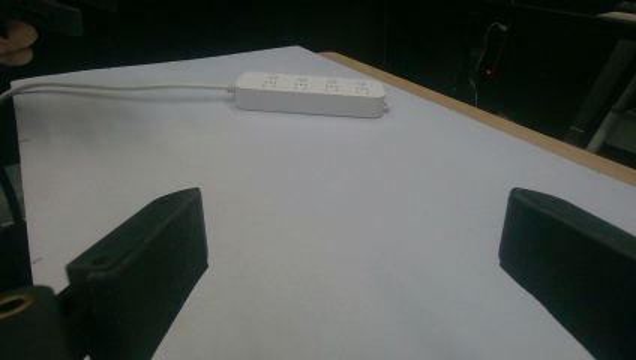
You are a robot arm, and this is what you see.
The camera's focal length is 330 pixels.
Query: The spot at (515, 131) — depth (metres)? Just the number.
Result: 0.460
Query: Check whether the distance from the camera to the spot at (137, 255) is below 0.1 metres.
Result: yes
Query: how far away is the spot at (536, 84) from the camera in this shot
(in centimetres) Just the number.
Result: 159.0
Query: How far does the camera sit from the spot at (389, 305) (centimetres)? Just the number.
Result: 21.0
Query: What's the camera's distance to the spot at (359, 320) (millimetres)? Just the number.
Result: 199
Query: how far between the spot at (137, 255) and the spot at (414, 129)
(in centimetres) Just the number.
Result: 40.0
